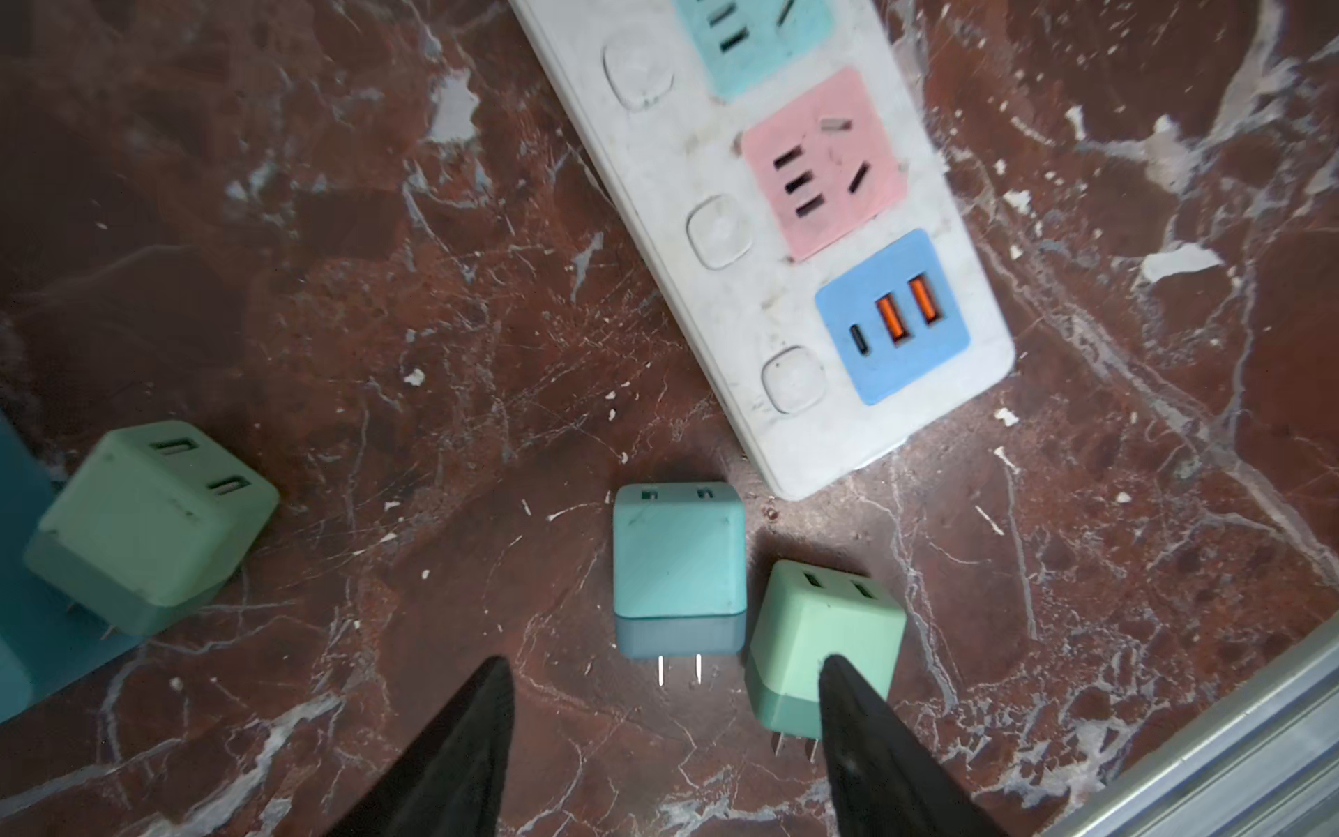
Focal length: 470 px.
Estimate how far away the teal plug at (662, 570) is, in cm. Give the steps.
True size ~ 4.0 cm
Edge pixels: (613, 572), (745, 568)
Size in pixels = sqrt((745 - 613)**2 + (572 - 568)**2) = 132 px
Depth = focal length * true size / size in pixels = 470 * 4.0 / 132 = 14.2 cm
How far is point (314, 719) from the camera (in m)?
0.173
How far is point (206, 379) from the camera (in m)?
0.153
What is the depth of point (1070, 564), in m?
0.176
